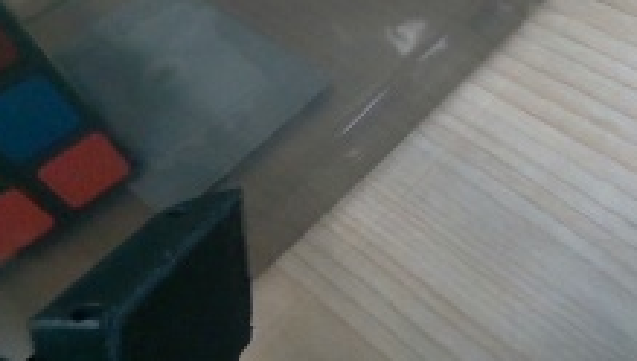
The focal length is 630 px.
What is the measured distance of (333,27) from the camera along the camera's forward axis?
17.3 centimetres

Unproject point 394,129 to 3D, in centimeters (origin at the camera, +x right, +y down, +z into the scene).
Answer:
(1.8, -1.2, 14.9)

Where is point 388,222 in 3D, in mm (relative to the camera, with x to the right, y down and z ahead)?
(15, 9, 136)

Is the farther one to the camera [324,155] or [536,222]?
[324,155]

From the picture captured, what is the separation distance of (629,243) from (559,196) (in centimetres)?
1.8

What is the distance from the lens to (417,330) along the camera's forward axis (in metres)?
0.12

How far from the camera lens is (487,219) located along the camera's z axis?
0.13 metres

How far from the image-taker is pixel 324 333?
125mm

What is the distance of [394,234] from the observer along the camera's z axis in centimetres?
13.4

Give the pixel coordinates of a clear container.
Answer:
(330,24)

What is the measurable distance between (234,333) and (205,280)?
0.042ft

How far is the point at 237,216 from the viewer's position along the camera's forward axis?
92 millimetres

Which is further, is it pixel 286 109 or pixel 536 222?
pixel 286 109

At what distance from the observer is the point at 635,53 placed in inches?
5.77

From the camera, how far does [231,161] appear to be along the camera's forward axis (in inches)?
6.06

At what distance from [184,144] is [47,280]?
4.6 centimetres

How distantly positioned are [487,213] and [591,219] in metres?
0.02
